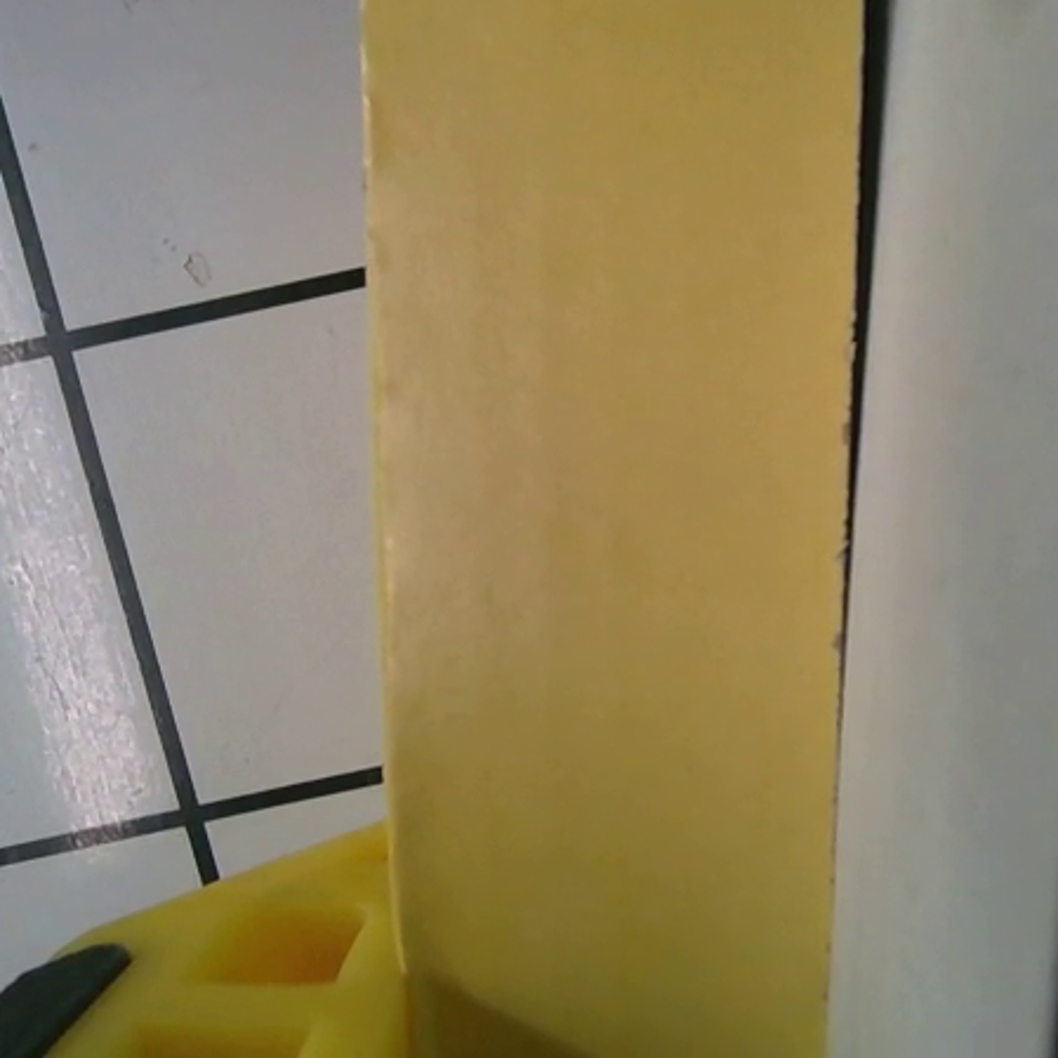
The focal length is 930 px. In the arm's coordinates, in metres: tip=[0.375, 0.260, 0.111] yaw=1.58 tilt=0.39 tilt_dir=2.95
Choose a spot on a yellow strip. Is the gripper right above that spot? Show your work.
Yellow strip: at (613, 109)
Where the gripper would land: (609, 845)
Error right in the image ≈ -0.002 m
Error up in the image ≈ 0.061 m
Image right, in the arm's axes = (cos(yaw), sin(yaw)) = (cos(1.58), sin(1.58)) = (-0.009, 1.000)
Image up, in the arm's axes = (-sin(yaw), cos(yaw)) = (-1.000, -0.009)
Move = error right × image right + error up × image up = -0.002 × (-0.009, 1.000) + 0.061 × (-1.000, -0.009) = (-0.061, -0.003) m
Target = tip + move = (0.375, 0.260) + (-0.061, -0.003) = (0.314, 0.257) m
Length of the move = √((-0.061)² + (-0.003)²) = 0.061 m
Lined up (within 0.02 m)? 0.061 ≥ 0.02, so no
